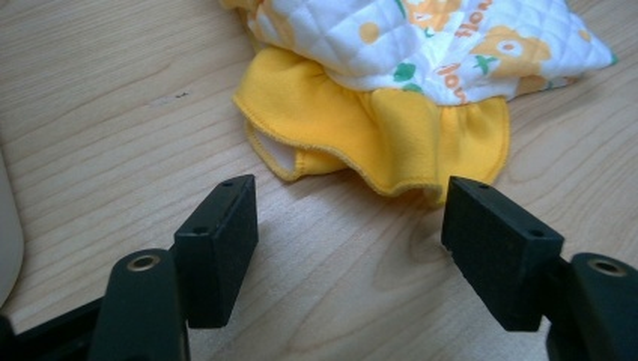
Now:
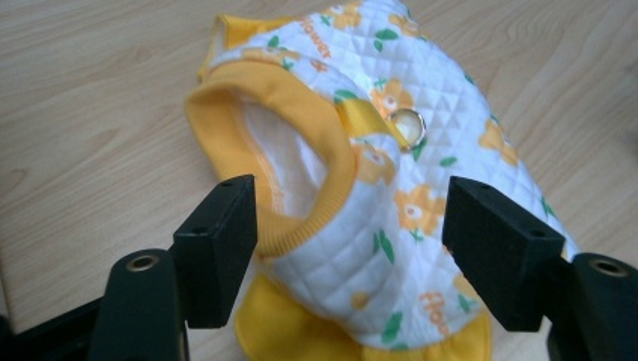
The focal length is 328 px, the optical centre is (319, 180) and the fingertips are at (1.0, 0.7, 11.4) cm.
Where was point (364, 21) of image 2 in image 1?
out of view
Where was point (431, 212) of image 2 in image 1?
[441, 14]
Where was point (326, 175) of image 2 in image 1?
out of view
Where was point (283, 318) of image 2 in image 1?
[282, 77]
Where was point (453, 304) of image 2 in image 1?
[470, 65]
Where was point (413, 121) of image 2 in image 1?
out of view
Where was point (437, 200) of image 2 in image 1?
[446, 3]
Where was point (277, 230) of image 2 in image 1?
out of view
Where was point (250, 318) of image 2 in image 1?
[250, 85]
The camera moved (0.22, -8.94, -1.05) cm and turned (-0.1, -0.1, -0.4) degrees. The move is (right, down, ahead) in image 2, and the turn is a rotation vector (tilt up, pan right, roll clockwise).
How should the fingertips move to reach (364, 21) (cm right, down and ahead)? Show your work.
Match in image 1: out of view, so can't triangulate
Estimated depth ≈ 19.2 cm
Right of the camera = (x − centre x) × depth ÷ focal length = (364 − 319) × 19.2 ÷ 328 = 2.6 cm
Down from the camera = (y − centre y) × depth ÷ focal length = (21 − 180) × 19.2 ÷ 328 = -9.3 cm
From the fingertips = (right, down, depth) − fingertips = (2.6, -9.3, 19.2) − (1.0, 0.7, 11.4) = (1.6, -10.0, 7.8) cm
Would closing now pinch that exact spot? no
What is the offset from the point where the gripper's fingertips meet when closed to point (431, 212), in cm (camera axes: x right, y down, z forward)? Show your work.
Match in image 1: (441, 14)
Lens distortion: small
With the camera's turn undone = (441, 14) rotated by (0.1, 0.1, 0.4) degrees = (443, 14)
Disparity in y = 14 − 212 = -198 px
Pixels from centre = 14 − 180 = -166 px
Depth = (focal length × move down − pixels from centre × move ahead) ÷ disparity = (328 × (-8.94) − (-166) × (-1.05)) ÷ (-198) = (-2932.32 − 174.3) ÷ (-198) = -3106.62 ÷ (-198) = 15.7 cm
Right of the camera = (x − centre x) × depth ÷ focal length = (431 − 319) × 15.7 ÷ 328 = 5.4 cm
Down from the camera = (y − centre y) × depth ÷ focal length = (212 − 180) × 15.7 ÷ 328 = 1.5 cm
From the fingertips = (right, down, depth) − fingertips = (5.4, 1.5, 15.7) − (1.0, 0.7, 11.4) = (4.4, 0.8, 4.3) cm
Would closing now pinch that exact spot? no
